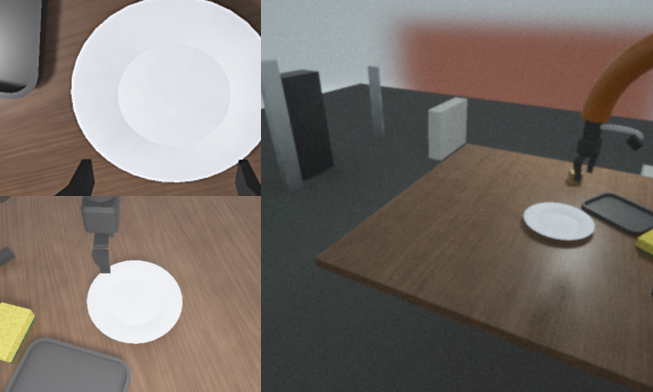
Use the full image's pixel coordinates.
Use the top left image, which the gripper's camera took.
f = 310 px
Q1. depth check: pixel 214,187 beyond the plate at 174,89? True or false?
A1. True.

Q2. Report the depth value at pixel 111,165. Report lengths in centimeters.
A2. About 38.1 centimeters.

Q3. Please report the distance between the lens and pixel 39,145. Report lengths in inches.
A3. About 14.9 inches.

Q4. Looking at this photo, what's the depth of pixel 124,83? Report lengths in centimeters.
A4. About 32.4 centimeters.

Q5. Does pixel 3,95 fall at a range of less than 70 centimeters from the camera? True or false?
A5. True.

